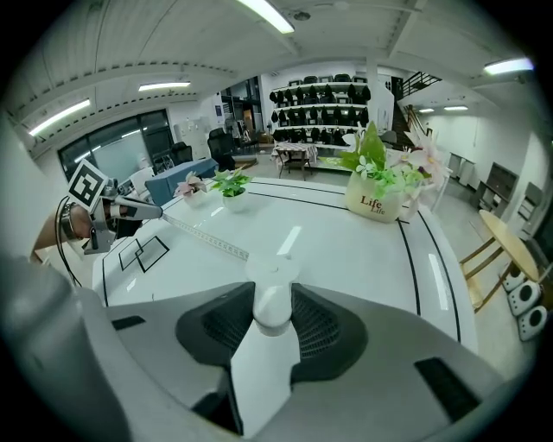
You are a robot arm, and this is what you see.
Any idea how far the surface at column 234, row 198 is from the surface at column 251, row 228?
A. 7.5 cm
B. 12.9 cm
A. 7.5 cm
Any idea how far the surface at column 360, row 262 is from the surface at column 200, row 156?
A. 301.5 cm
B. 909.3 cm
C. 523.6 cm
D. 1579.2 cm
C. 523.6 cm
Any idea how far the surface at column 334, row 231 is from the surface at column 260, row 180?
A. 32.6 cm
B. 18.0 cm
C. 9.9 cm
A. 32.6 cm
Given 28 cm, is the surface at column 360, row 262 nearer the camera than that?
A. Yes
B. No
A. Yes
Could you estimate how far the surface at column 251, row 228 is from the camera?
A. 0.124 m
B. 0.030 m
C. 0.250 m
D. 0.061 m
C. 0.250 m
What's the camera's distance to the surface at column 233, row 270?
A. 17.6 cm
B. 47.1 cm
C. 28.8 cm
A. 17.6 cm
